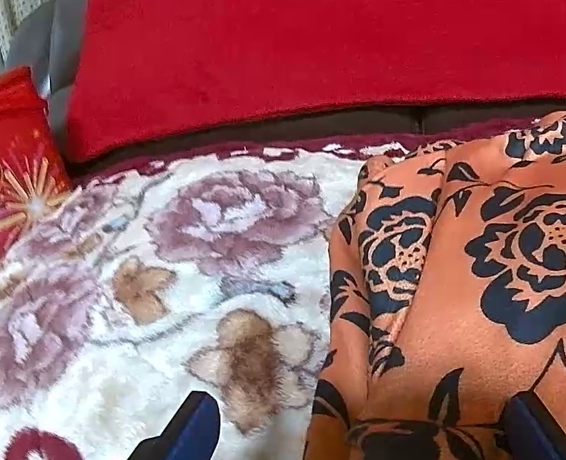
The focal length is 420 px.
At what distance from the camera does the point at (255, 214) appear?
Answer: 30.6cm
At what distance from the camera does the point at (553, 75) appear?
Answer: 35.7cm
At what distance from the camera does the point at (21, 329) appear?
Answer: 25.1cm
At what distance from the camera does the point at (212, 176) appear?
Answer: 35.8cm
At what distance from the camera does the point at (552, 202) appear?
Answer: 14.3cm
